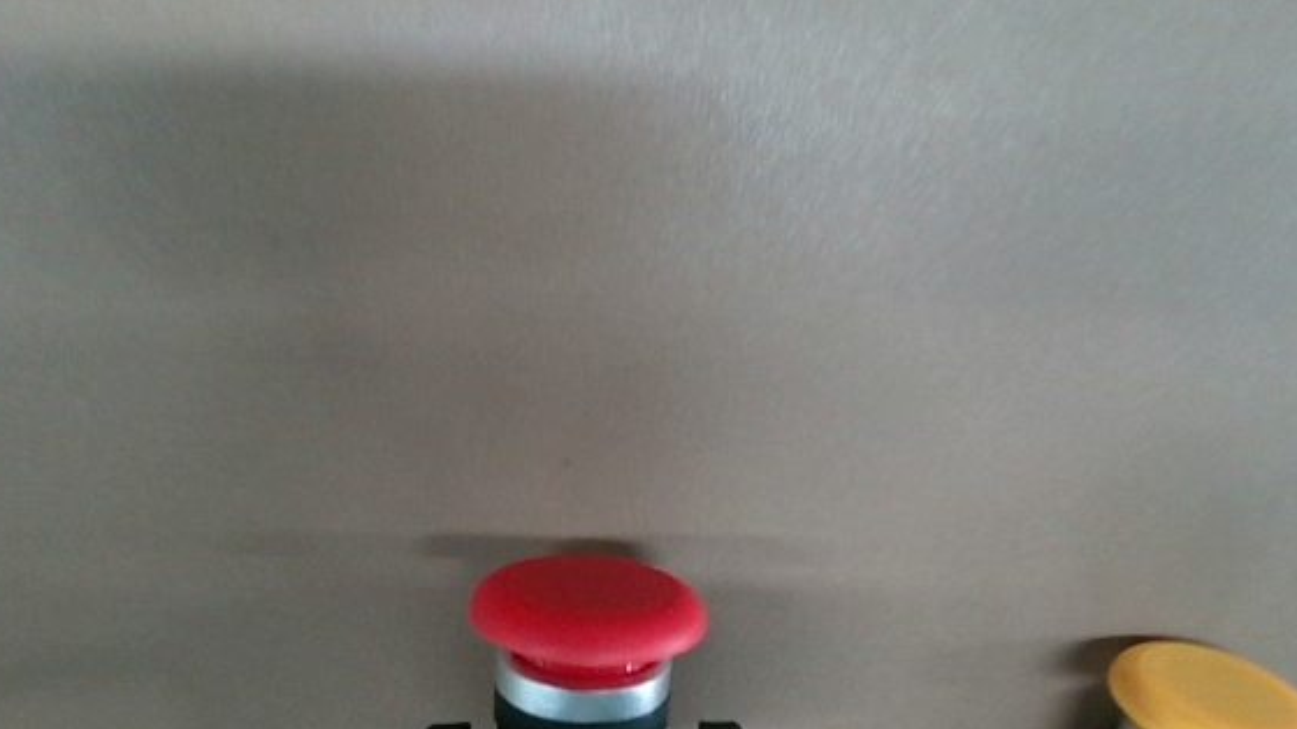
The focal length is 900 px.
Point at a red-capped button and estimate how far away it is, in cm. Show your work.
Position in the image: (585, 614)
Edge pixels: (472, 619), (704, 619)
Size in pixels = 704 - 472 = 232 px
True size ≈ 3.6 cm
Depth = focal length · true size / size in pixels = 900 · 3.6 / 232 = 14.0 cm
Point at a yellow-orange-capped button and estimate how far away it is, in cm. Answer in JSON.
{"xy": [1209, 711], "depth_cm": 16.4}
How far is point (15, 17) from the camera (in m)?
0.128
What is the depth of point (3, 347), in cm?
14.3
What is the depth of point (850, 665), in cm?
17.7
